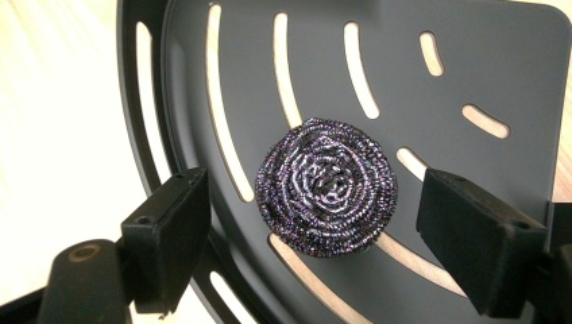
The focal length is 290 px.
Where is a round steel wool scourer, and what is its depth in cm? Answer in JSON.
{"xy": [327, 181], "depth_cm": 11.8}
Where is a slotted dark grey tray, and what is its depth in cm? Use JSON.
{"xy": [503, 39], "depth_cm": 15.4}
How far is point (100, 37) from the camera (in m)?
0.183
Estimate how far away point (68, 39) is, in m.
0.185
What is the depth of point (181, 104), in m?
0.169
